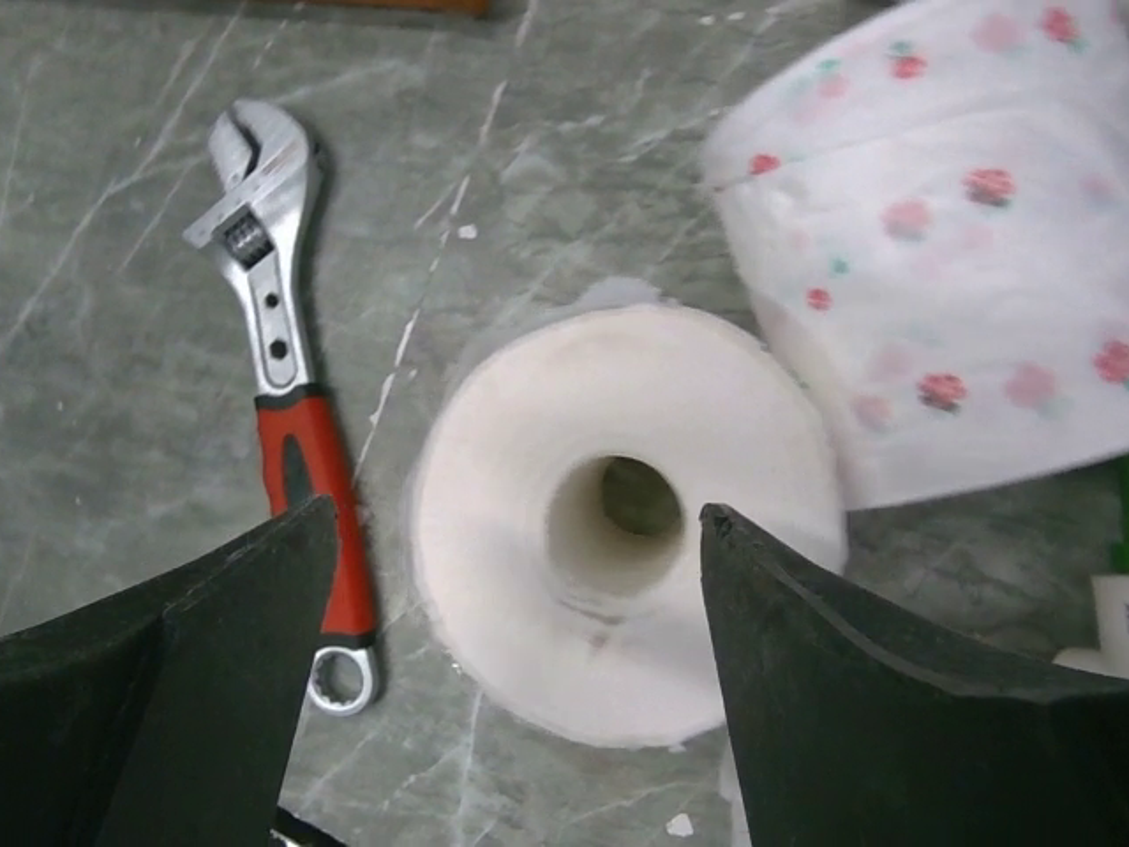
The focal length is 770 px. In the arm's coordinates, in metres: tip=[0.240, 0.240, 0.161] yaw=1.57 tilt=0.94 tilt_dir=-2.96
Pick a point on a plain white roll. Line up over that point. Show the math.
Plain white roll: pixel (561, 595)
Spot straight below the gripper: (570, 500)
Gap right in the image ≈ -0.002 m
Gap up in the image ≈ -0.024 m
Image right, in the arm's axes = (cos(yaw), sin(yaw)) = (cos(1.57), sin(1.57)) = (0.001, 1.000)
Image up, in the arm's axes = (-sin(yaw), cos(yaw)) = (-1.000, 0.001)
Move = gap right · image right + gap up · image up = -0.002 · (0.001, 1.000) + (-0.024) · (-1.000, 0.001) = (0.024, -0.002) m
Goal = tip + move = (0.240, 0.240) + (0.024, -0.002) = (0.264, 0.238) m
Length of the move = √(0.024² + (-0.002)²) = 0.024 m
Lined up before the move (within 0.02 m)? 0.024 ≥ 0.02, so no
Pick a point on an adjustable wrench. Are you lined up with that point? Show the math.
Adjustable wrench: pixel (249, 230)
Spot straight below the gripper: (570, 500)
Gap right in the image ≈ -0.153 m
Gap up in the image ≈ 0.105 m
Image right, in the arm's axes = (cos(yaw), sin(yaw)) = (cos(1.57), sin(1.57)) = (0.001, 1.000)
Image up, in the arm's axes = (-sin(yaw), cos(yaw)) = (-1.000, 0.001)
Move = gap right · image right + gap up · image up = -0.153 · (0.001, 1.000) + 0.105 · (-1.000, 0.001) = (-0.105, -0.153) m
Goal = tip + move = (0.240, 0.240) + (-0.105, -0.153) = (0.135, 0.087) m
Length of the move = √((-0.105)² + (-0.153)²) = 0.186 m
Lined up (within 0.02 m)? 0.186 ≥ 0.02, so no
